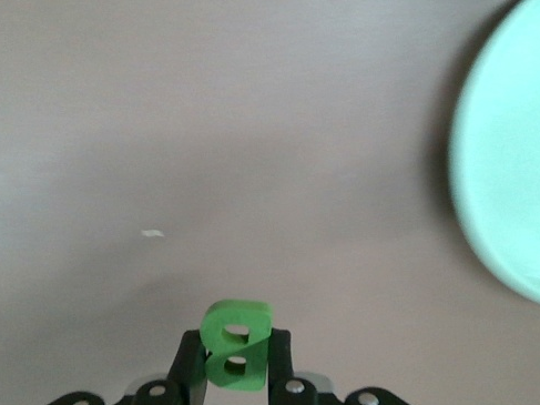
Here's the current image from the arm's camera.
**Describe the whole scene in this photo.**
A black gripper at the bottom edge holds a green piece shaped like a figure eight above a plain greyish surface. Part of a round, pale mint-green object, probably a plate, shows at the right edge. A tiny white scrap lies on the surface to the left.

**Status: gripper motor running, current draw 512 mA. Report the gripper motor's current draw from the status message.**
The gripper motor is drawing 512 mA.

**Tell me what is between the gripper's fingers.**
A green figure-eight-shaped piece

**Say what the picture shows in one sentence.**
A black gripper holds a green figure-eight-shaped piece over a greyish surface, with part of a mint-green round object at the right.

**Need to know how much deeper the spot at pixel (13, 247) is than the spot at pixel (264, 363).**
Around 10.1 centimetres.

